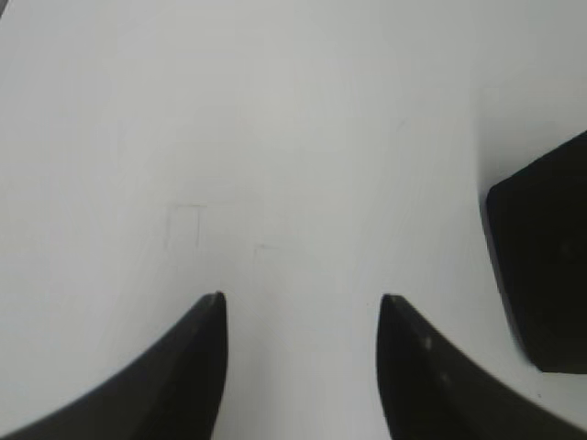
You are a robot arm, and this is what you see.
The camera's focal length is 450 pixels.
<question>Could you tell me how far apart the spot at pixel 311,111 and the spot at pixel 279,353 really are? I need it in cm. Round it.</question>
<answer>21 cm</answer>
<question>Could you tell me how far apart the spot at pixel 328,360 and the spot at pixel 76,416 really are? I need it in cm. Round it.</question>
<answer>25 cm</answer>
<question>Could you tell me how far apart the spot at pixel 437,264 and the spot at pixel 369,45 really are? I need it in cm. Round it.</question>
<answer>23 cm</answer>
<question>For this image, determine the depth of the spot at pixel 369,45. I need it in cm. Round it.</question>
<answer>44 cm</answer>
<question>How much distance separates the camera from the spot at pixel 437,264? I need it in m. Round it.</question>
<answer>0.34 m</answer>
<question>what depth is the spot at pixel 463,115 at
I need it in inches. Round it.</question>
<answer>16 in</answer>
